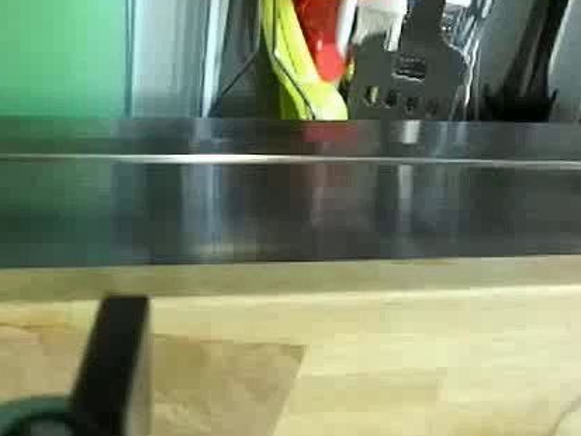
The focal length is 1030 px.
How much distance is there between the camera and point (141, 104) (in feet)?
2.644

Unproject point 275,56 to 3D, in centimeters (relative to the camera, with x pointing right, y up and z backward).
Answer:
(-1.3, 12.3, -79.0)

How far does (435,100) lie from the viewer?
882mm

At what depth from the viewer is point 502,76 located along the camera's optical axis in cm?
91.4

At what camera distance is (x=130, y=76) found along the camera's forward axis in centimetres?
79.2

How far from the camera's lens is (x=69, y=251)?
46.6 cm

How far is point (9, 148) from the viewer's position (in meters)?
0.549

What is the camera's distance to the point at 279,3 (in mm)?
779

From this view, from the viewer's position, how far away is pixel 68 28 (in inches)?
29.05

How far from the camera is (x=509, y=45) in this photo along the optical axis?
0.898 meters

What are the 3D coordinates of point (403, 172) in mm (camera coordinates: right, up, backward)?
(66, 27, -616)

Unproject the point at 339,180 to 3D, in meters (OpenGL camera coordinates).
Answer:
(0.027, 0.021, -0.593)

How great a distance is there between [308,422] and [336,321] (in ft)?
0.185

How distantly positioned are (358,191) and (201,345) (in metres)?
0.182

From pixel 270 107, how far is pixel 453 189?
265mm

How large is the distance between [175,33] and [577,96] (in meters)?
0.368
